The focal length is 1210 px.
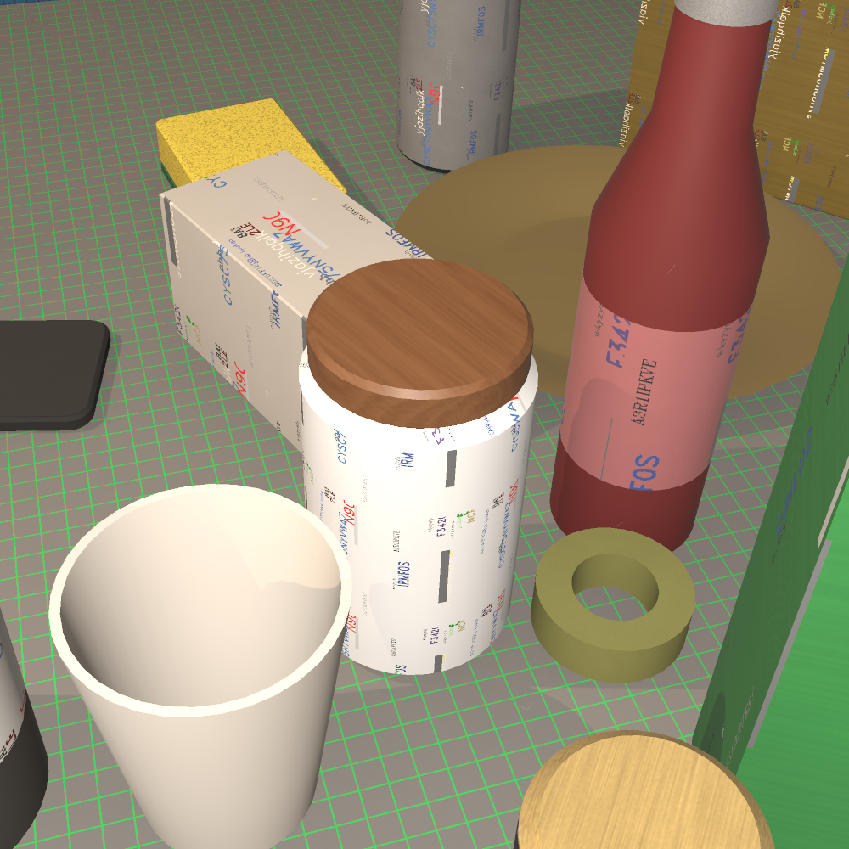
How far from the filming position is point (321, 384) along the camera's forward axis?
36.2 centimetres

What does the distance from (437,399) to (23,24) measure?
61.0 centimetres

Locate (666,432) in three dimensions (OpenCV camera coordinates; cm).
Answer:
(8.6, 0.3, 43.2)

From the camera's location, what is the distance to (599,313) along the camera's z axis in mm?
413

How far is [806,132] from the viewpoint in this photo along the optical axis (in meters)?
0.652

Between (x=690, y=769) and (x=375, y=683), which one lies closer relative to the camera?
(x=690, y=769)

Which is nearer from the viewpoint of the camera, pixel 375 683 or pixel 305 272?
pixel 375 683

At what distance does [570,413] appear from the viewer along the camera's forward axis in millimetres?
455

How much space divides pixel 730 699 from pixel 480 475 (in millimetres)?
97

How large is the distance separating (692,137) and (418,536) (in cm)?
14.9

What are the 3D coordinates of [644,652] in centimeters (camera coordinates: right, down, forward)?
(7.8, 8.0, 42.4)

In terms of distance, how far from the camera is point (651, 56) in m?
0.673

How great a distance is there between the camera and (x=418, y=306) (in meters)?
0.374

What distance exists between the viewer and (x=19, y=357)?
54.7 cm

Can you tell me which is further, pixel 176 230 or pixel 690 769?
pixel 176 230

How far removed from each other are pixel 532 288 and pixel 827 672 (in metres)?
0.360

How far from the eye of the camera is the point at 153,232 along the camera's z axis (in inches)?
25.16
